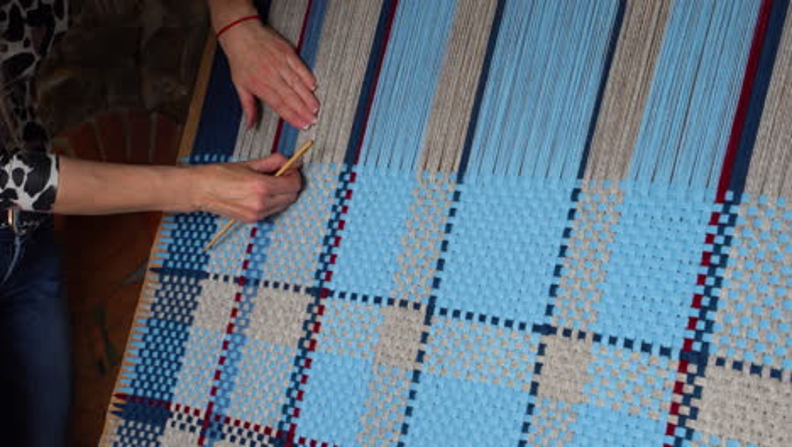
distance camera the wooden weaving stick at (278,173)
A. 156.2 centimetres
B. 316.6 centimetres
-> A. 156.2 centimetres
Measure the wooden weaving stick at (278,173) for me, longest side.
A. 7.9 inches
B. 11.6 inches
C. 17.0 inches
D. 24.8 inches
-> A. 7.9 inches
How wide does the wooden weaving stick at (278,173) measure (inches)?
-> 0.4 inches
